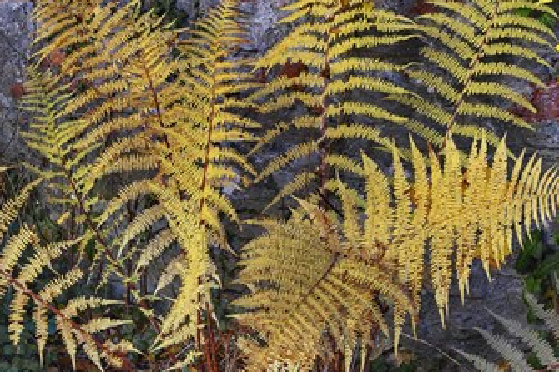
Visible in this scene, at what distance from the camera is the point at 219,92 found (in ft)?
8.49

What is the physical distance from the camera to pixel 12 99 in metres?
3.43

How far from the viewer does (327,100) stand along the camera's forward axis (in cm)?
295

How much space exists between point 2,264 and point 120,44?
0.82m

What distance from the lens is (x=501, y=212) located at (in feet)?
7.38

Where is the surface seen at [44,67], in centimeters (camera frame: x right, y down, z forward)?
(-79, -40, 335)

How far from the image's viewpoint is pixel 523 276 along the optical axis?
296 centimetres

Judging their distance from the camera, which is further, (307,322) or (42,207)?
(42,207)

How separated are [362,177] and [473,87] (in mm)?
472

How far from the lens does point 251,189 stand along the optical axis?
124 inches

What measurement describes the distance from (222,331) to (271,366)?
0.71m

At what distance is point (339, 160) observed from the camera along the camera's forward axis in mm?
2797

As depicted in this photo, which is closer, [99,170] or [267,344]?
[267,344]

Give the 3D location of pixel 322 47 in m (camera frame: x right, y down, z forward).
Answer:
(0.12, -0.38, 2.74)

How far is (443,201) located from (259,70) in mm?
923

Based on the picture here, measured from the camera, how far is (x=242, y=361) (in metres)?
2.68

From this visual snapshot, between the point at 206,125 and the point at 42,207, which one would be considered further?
the point at 42,207

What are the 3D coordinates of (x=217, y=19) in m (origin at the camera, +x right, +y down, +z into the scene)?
(-0.18, -0.49, 2.93)

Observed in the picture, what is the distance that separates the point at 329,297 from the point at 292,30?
1.01m

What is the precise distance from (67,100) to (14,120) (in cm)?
25

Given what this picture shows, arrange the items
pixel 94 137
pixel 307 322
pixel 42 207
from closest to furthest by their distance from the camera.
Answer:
pixel 307 322, pixel 94 137, pixel 42 207

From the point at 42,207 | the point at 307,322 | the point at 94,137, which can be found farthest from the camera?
the point at 42,207

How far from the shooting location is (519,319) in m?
3.01
